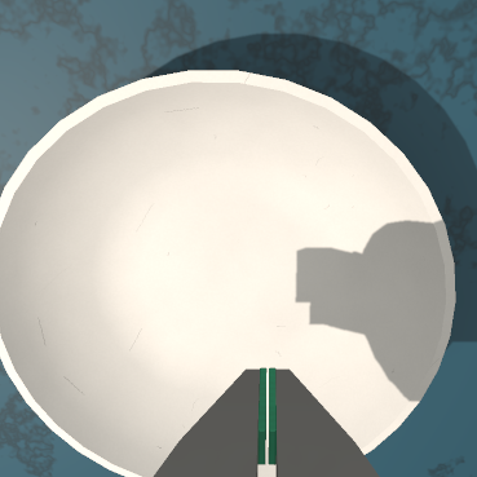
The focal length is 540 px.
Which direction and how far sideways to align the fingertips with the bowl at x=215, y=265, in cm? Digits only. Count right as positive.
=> -2
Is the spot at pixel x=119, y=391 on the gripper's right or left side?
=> left
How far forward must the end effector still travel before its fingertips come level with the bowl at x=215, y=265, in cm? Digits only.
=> 4
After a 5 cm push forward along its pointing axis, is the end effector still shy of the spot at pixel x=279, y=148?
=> No
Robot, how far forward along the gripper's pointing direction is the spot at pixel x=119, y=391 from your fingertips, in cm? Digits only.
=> 3
